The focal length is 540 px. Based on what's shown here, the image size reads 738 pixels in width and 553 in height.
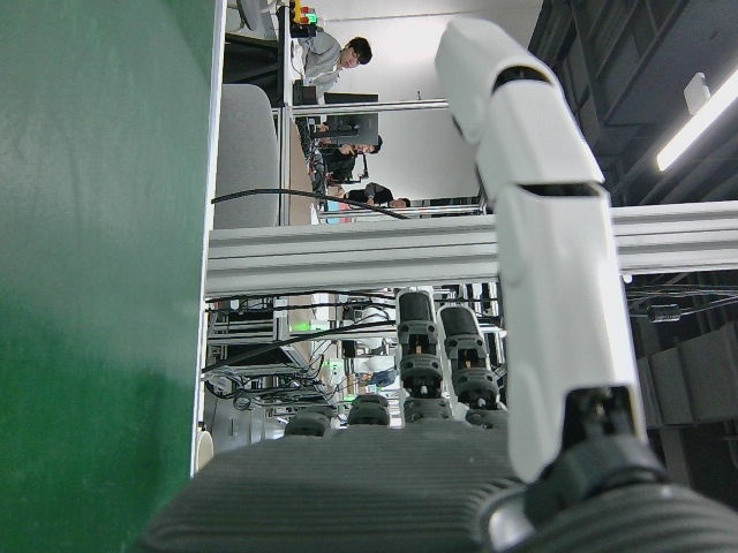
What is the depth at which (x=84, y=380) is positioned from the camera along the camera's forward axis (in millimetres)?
208

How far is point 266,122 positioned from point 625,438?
59.04 inches

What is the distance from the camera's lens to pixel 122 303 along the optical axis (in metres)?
0.244

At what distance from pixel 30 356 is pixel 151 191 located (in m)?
0.134

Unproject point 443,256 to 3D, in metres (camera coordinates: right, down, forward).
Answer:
(0.067, -0.022, 0.492)

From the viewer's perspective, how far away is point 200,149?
380 millimetres

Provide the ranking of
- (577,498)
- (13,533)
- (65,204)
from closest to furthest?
(577,498) → (13,533) → (65,204)

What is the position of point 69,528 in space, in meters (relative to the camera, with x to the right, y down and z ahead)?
(-0.110, 0.091, 0.194)

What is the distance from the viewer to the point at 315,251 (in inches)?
19.58

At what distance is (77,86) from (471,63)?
17.5 cm

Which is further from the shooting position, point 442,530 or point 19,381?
point 19,381

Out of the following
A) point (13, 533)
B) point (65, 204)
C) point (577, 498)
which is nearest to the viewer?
point (577, 498)

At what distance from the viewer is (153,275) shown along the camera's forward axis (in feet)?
0.930

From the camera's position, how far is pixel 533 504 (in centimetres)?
7.2

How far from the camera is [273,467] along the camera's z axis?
0.088 metres

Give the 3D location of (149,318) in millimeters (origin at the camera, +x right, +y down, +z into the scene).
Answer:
(-114, 20, 277)

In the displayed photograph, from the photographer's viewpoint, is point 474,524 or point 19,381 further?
point 19,381

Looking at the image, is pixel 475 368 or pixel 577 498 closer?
pixel 577 498

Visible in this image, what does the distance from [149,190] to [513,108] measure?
23.9cm

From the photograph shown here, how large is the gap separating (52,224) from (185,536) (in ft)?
0.497

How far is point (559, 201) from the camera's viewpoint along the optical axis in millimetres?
78

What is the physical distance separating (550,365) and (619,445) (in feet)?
0.041

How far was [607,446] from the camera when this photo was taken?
0.066 metres
